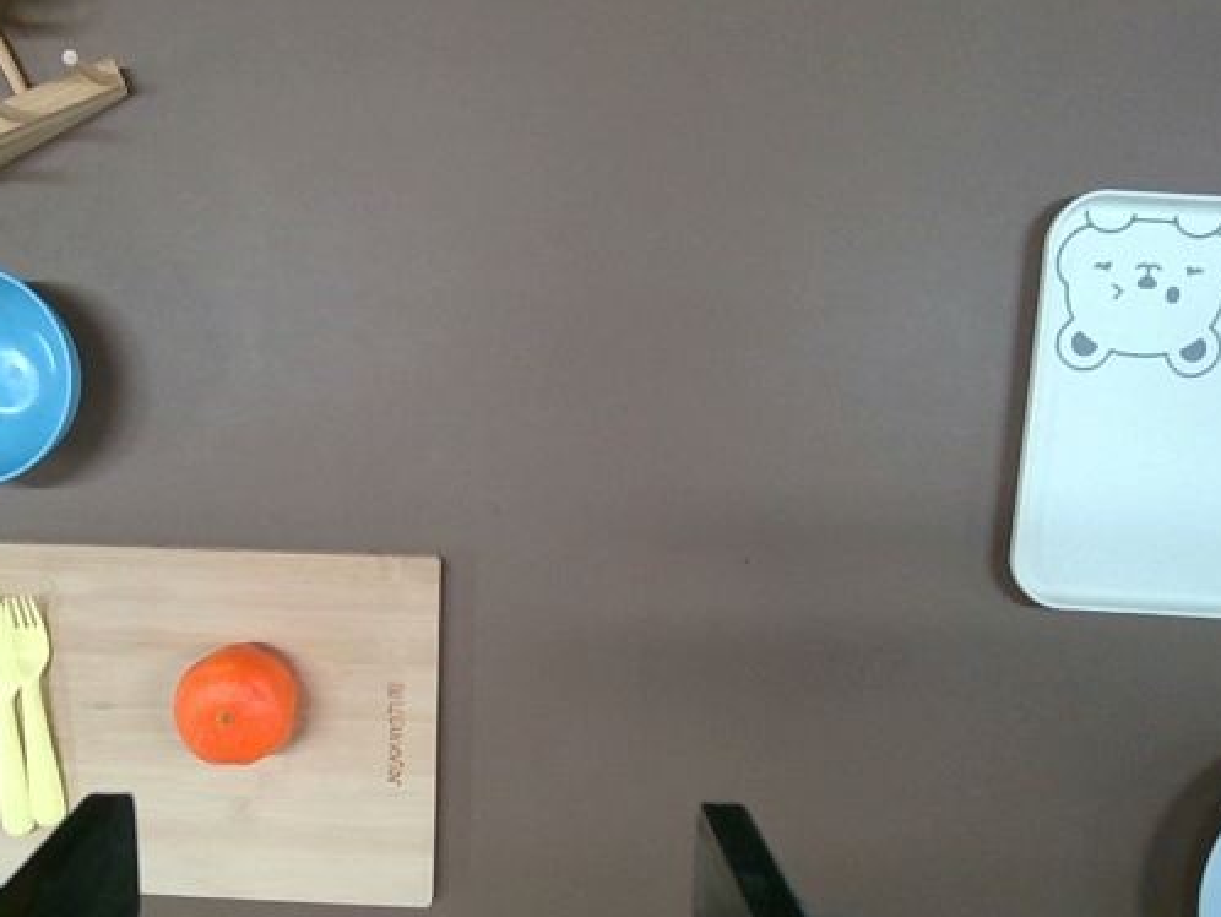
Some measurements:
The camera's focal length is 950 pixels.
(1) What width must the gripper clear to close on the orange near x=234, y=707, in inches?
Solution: roughly 2.9 in
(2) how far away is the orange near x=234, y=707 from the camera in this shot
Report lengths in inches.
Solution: It's 22.5 in away.
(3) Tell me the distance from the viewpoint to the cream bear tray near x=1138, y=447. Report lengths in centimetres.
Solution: 60.9 cm or so.
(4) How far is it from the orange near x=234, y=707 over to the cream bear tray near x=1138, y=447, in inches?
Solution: approx 23.5 in
